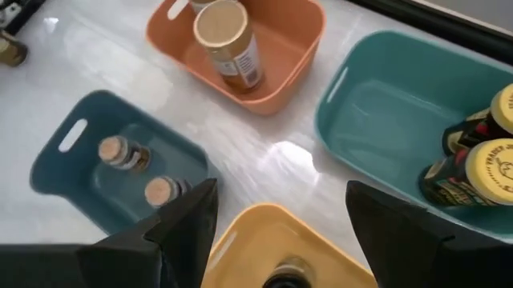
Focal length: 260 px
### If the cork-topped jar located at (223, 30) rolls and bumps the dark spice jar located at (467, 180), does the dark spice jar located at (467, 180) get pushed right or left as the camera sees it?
right

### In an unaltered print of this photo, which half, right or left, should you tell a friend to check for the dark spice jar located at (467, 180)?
right

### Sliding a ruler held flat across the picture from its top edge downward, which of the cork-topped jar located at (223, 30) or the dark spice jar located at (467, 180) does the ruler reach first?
the cork-topped jar

